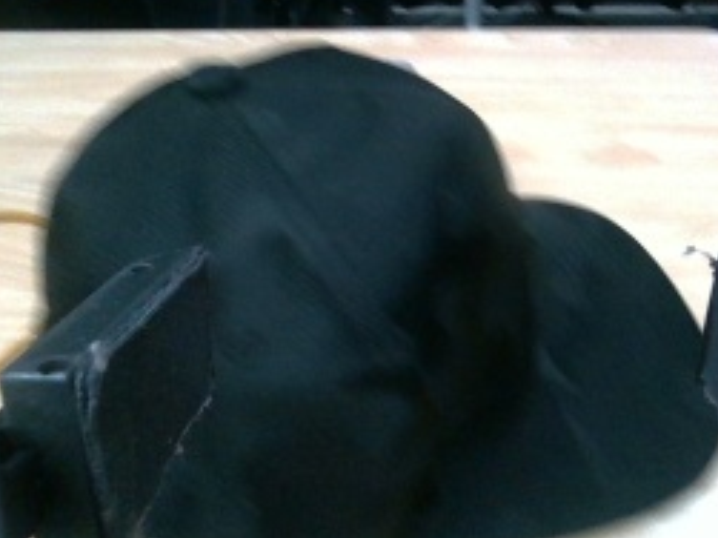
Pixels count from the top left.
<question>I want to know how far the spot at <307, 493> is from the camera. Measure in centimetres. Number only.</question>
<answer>16.1</answer>
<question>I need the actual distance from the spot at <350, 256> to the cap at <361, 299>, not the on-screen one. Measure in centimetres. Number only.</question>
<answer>1.1</answer>
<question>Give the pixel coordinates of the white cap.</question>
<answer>White cap not found.</answer>
